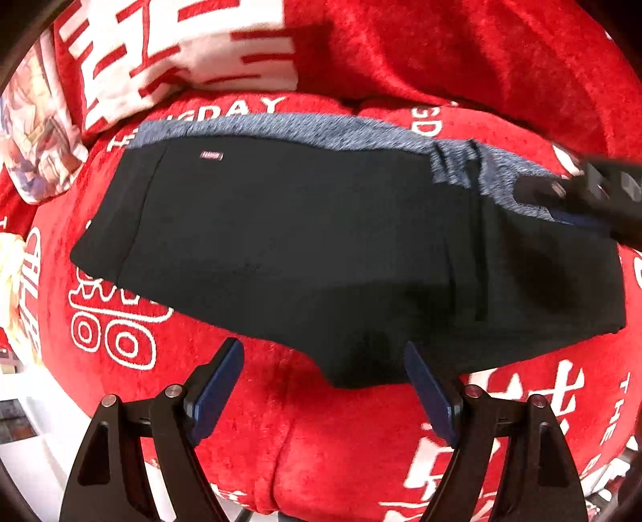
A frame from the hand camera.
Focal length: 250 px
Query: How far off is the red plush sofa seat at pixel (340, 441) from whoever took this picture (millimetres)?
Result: 161 millimetres.
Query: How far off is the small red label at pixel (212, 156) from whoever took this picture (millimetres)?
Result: 186 millimetres.
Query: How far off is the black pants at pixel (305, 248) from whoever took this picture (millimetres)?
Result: 175 millimetres.
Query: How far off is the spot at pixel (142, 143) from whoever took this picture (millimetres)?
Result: 190 millimetres.
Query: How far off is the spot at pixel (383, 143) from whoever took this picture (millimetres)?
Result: 186 millimetres.
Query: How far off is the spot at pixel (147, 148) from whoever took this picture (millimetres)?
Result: 185 millimetres.
